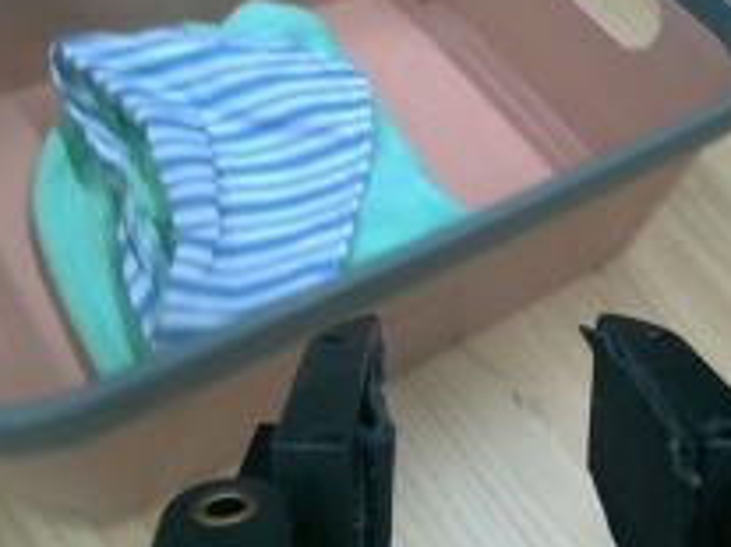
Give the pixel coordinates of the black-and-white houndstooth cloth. Not in this picture.
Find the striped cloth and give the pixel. 220,195
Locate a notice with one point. No notice visible.
